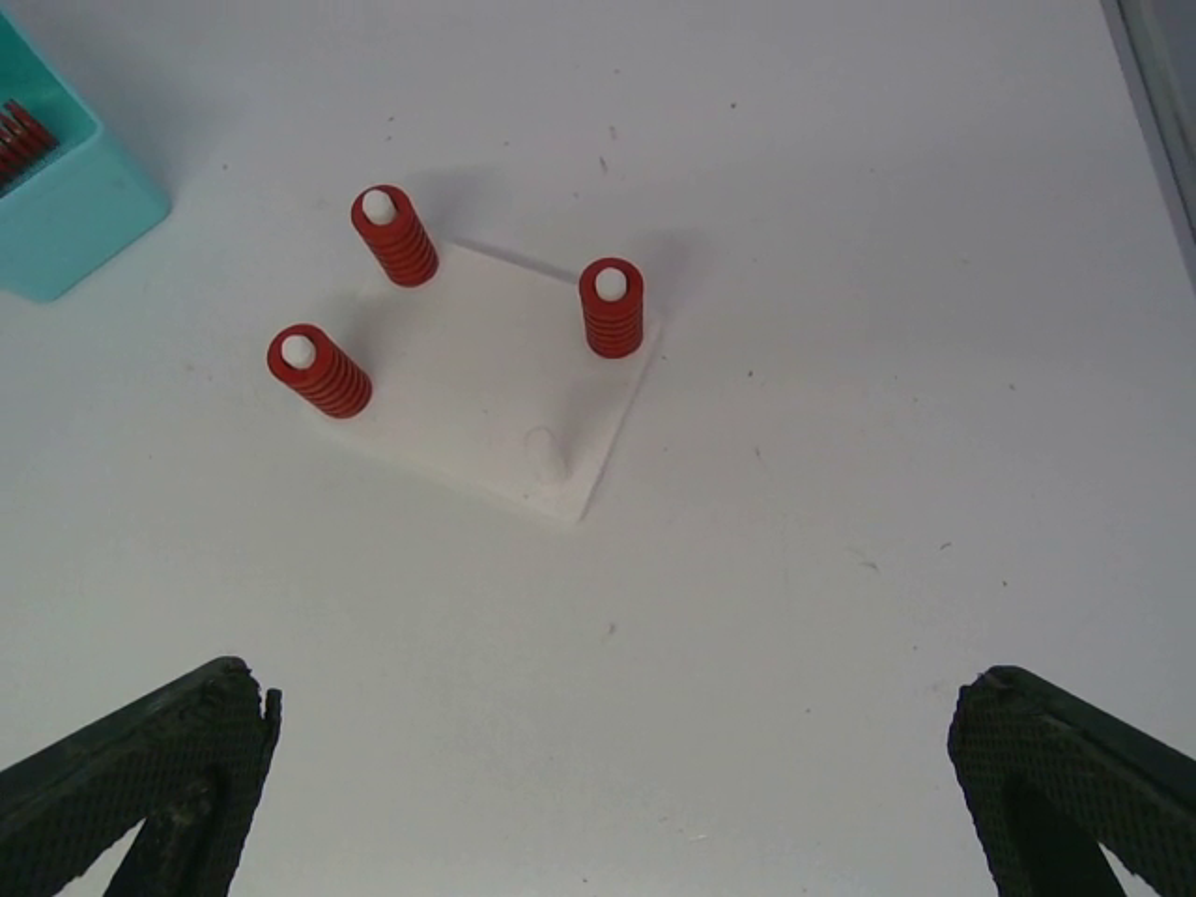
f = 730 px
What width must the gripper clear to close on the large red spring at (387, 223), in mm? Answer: 28 millimeters
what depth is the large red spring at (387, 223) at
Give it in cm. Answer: 35.6 centimeters
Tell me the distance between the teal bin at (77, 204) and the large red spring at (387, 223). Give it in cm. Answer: 17.6 centimeters
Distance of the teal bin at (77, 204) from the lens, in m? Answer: 0.383 meters
